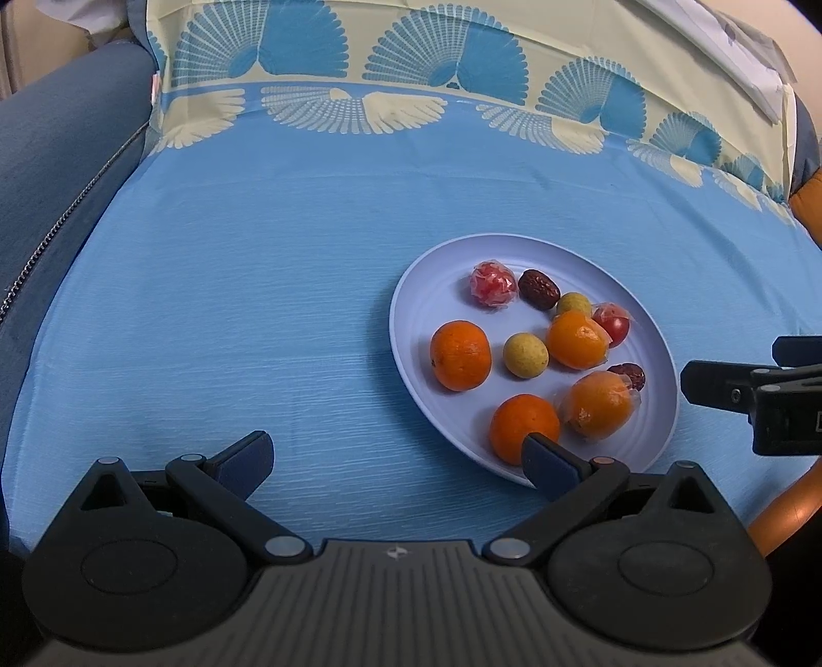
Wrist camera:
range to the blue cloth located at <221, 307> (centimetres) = 24
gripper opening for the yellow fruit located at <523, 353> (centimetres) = 3
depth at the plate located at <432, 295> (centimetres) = 25
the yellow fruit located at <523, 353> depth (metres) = 0.21
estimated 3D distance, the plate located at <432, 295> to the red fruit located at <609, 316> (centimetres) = 13
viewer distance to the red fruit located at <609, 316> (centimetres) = 24
